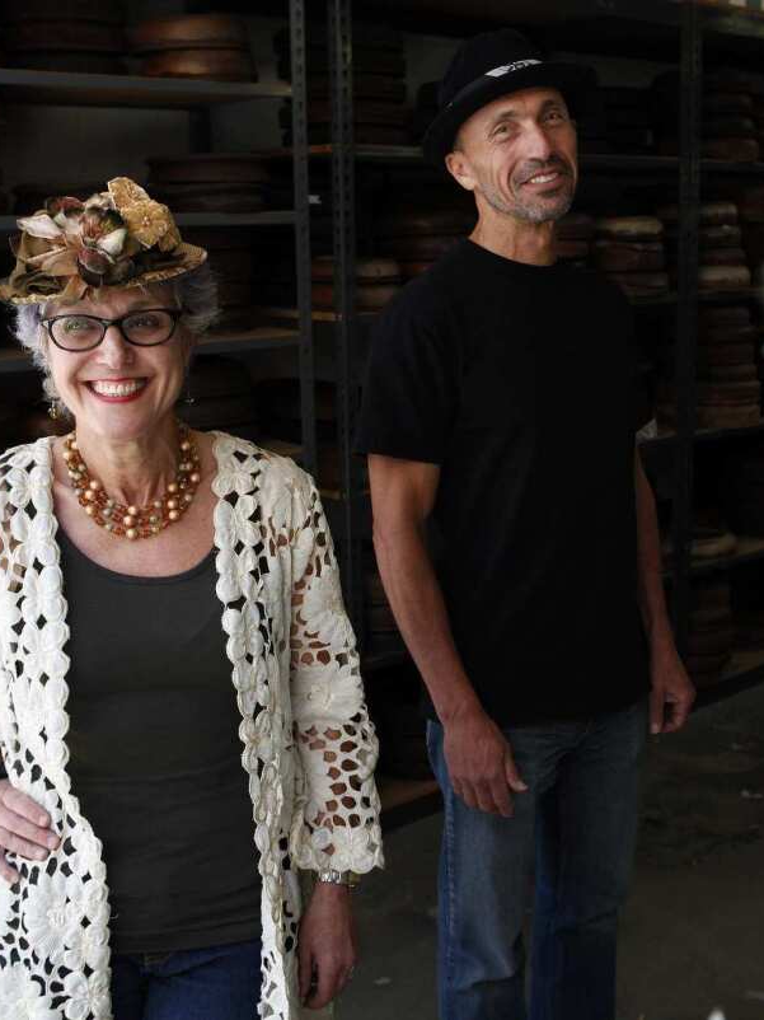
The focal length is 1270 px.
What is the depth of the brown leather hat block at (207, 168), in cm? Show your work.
Edges: (147, 168), (267, 170)
True size ≈ 31.7 cm
Size in pixels = √((267 − 147)² + (170 − 168)²) = 120 px
Distance = focal length × true size ÷ size in pixels = 1270 × 31.7 ÷ 120 = 335.5 cm
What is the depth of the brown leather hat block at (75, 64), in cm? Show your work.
Edges: (13, 58), (126, 65)
True size ≈ 27.0 cm
Size in pixels = √((126 − 13)² + (65 − 58)²) = 113 px
Distance = focal length × true size ÷ size in pixels = 1270 × 27.0 ÷ 113 = 303.5 cm
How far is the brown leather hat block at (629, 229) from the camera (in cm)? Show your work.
Edges: (595, 228), (664, 228)
True size ≈ 23.7 cm
Size in pixels = 664 − 595 = 69 px
Distance = focal length × true size ÷ size in pixels = 1270 × 23.7 ÷ 69 = 436.2 cm
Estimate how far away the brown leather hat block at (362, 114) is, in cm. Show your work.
Edges: (309, 111), (410, 115)
True size ≈ 29.0 cm
Size in pixels = √((410 − 309)² + (115 − 111)²) = 101 px
Distance = focal length × true size ÷ size in pixels = 1270 × 29.0 ÷ 101 = 364.7 cm
